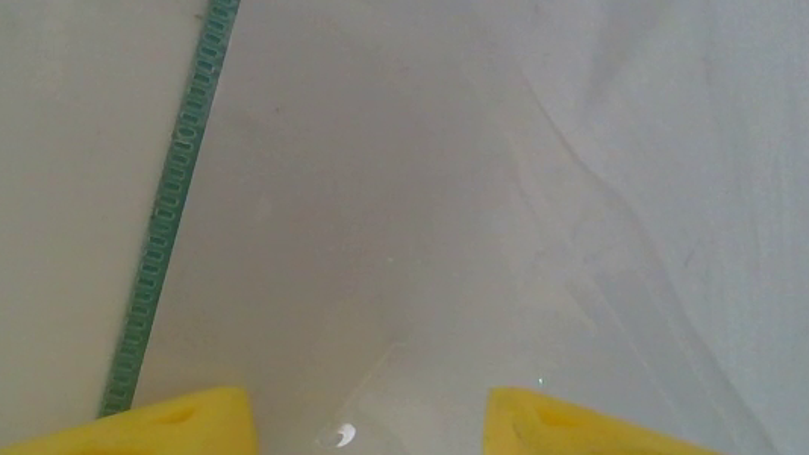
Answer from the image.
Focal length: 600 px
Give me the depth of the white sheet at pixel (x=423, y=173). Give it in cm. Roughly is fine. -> 10 centimetres
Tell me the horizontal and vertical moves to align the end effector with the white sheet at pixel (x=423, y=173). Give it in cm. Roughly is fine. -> right: 1 centimetre / up: 3 centimetres
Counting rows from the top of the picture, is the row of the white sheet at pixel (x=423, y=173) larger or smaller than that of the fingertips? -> smaller
